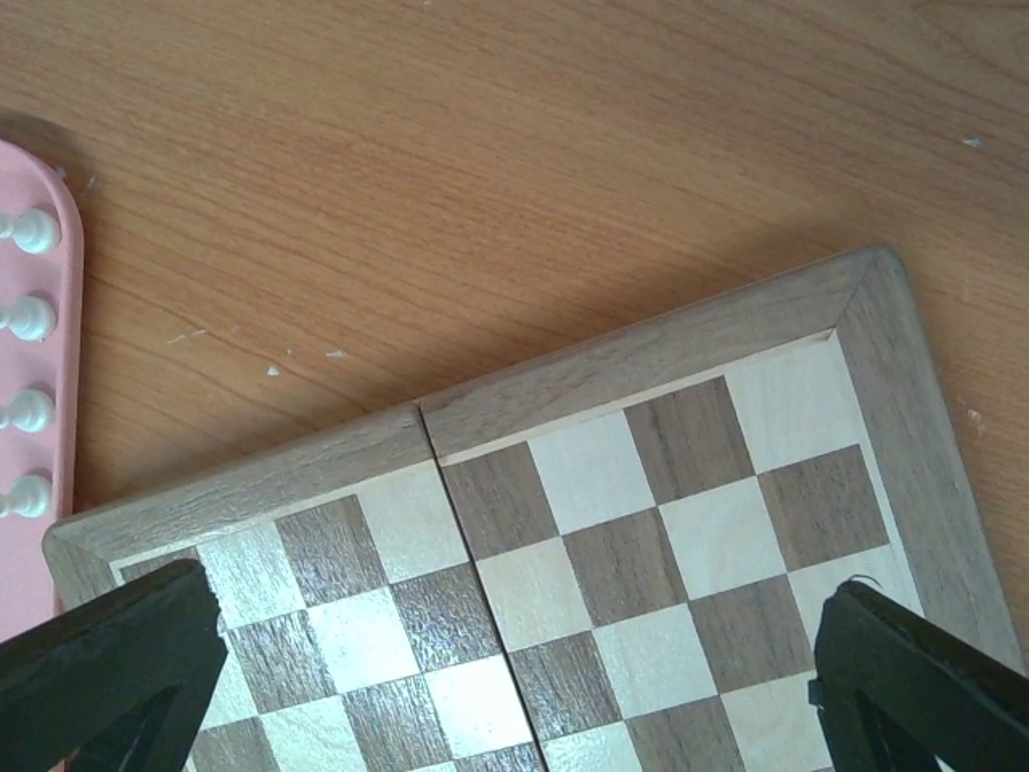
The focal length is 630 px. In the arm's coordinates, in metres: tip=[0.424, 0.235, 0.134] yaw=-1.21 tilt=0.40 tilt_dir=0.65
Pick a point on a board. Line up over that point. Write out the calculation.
Board: at (569, 562)
Going straight down, the gripper lands at: (561, 477)
Gap right in the picture: about 0.003 m
Gap up in the picture: about -0.026 m
Picture right, in the arm's axes = (cos(yaw), sin(yaw)) = (cos(-1.21), sin(-1.21)) = (0.353, -0.936)
Picture up, in the arm's axes = (-sin(yaw), cos(yaw)) = (0.936, 0.353)
Move = gap right * picture right + gap up * picture up = 0.003 * (0.353, -0.936) + (-0.026) * (0.936, 0.353) = (-0.023, -0.012) m
Goal = tip + move = (0.424, 0.235) + (-0.023, -0.012) = (0.401, 0.223) m
Length of the move = sqrt((-0.023)^2 + (-0.012)^2) = 0.026 m
Lined up before moving (within 0.02 m)? 0.026 >= 0.02, so no
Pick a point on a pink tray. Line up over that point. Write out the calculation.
Pink tray: at (44, 365)
Going straight down, the gripper lands at: (561, 477)
Gap right in the picture: about -0.192 m
Gap up in the picture: about 0.031 m
Picture right, in the arm's axes = (cos(yaw), sin(yaw)) = (cos(-1.21), sin(-1.21)) = (0.353, -0.936)
Picture up, in the arm's axes = (-sin(yaw), cos(yaw)) = (0.936, 0.353)
Move = gap right * picture right + gap up * picture up = -0.192 * (0.353, -0.936) + 0.031 * (0.936, 0.353) = (-0.039, 0.191) m
Goal = tip + move = (0.424, 0.235) + (-0.039, 0.191) = (0.385, 0.426) m
Length of the move = sqrt((-0.039)^2 + 0.191^2) = 0.195 m
Lined up before moving (within 0.02 m)? 0.195 >= 0.02, so no
